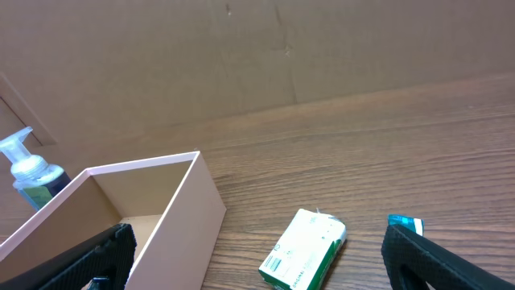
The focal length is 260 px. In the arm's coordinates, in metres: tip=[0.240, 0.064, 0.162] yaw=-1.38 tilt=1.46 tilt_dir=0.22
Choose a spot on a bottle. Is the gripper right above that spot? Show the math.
Bottle: pixel (42, 177)
Spot straight below the gripper: below the image
Gap right in the image ≈ -0.363 m
Gap up in the image ≈ 0.249 m
Image right, in the arm's axes = (cos(yaw), sin(yaw)) = (cos(-1.38), sin(-1.38)) = (0.190, -0.982)
Image up, in the arm's axes = (-sin(yaw), cos(yaw)) = (0.982, 0.190)
Move = gap right · image right + gap up · image up = -0.363 · (0.190, -0.982) + 0.249 · (0.982, 0.190) = (0.176, 0.404) m
Target = tip + move = (0.240, 0.064) + (0.176, 0.404) = (0.416, 0.468) m
Length of the move = √(0.176² + 0.404²) = 0.441 m
Lined up (within 0.02 m)? 0.441 ≥ 0.02, so no
